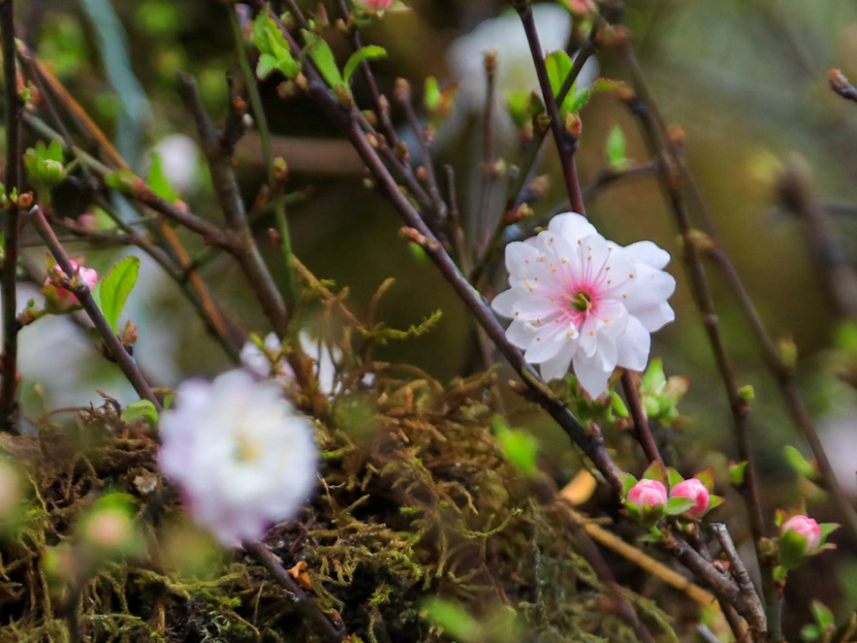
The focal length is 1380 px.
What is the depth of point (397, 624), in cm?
24.1
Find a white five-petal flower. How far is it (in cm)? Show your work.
Location: (584, 301)
Endpoints: (508, 277), (665, 324)
Span in pixels = sqrt((665 - 508)^2 + (324 - 277)^2) = 164 px
Actual span: about 2.6 cm
Depth = focal length * actual span / span in pixels = 1380 * 2.6 / 164 = 21.9 cm
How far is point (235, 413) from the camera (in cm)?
18.9
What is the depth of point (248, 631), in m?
0.231
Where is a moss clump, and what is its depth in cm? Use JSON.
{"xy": [196, 594], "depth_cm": 22.8}
